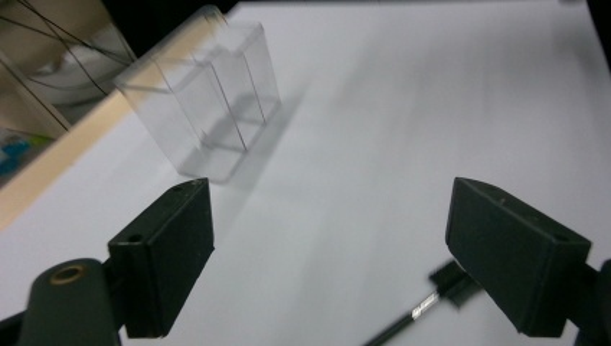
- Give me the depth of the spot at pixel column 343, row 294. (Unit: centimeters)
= 20.6
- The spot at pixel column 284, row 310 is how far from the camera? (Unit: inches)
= 8.1
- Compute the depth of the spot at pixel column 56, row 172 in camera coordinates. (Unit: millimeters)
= 371
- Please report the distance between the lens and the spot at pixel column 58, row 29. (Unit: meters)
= 1.219
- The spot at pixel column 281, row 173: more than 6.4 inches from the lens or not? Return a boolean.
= true
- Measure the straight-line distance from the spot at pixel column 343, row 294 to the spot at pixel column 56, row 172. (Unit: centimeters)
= 37.2
